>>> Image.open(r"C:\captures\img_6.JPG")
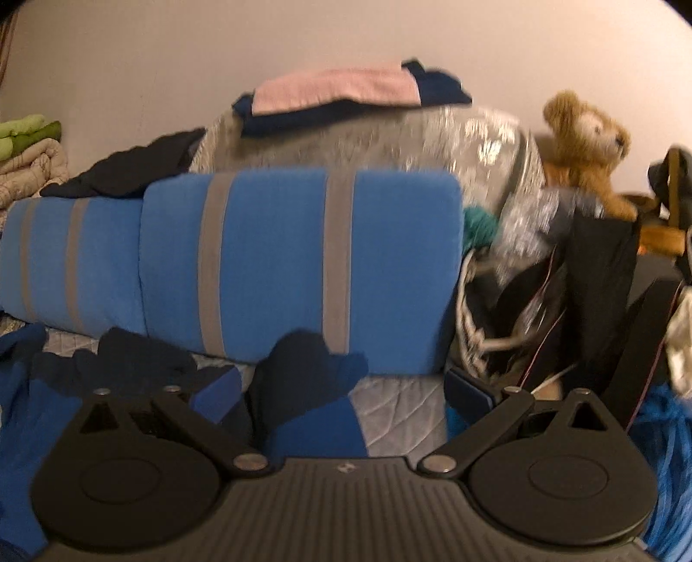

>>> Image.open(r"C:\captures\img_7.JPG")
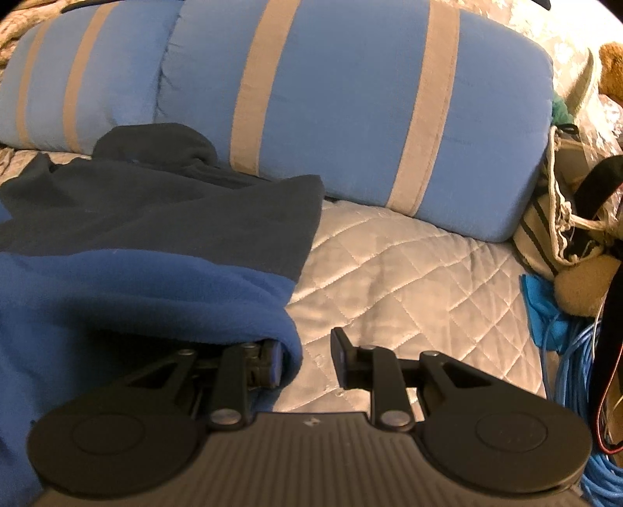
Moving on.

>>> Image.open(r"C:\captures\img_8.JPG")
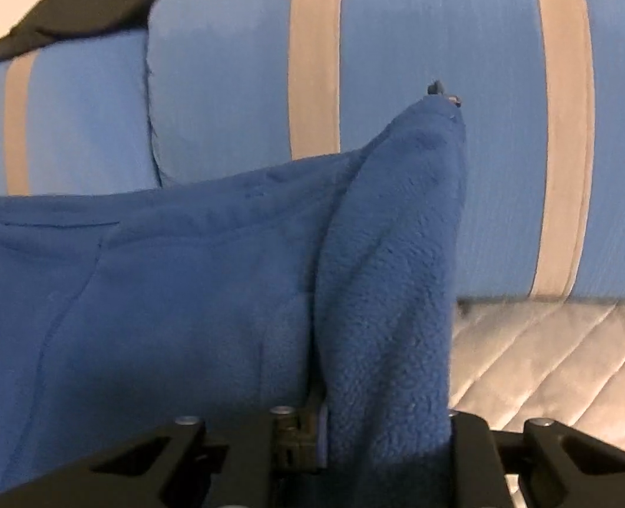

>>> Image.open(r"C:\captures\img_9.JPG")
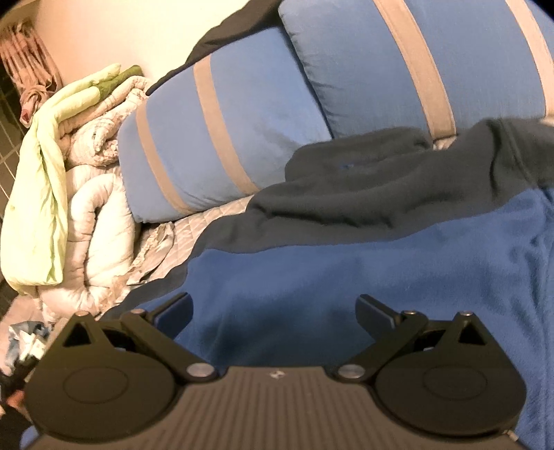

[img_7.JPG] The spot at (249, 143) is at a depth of 353 millimetres.
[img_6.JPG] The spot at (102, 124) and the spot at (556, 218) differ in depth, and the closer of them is the spot at (556, 218).
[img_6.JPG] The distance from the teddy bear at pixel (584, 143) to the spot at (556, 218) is 274 millimetres.
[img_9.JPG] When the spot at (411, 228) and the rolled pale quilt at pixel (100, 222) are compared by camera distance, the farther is the rolled pale quilt at pixel (100, 222).
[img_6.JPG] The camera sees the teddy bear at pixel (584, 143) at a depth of 496 millimetres.
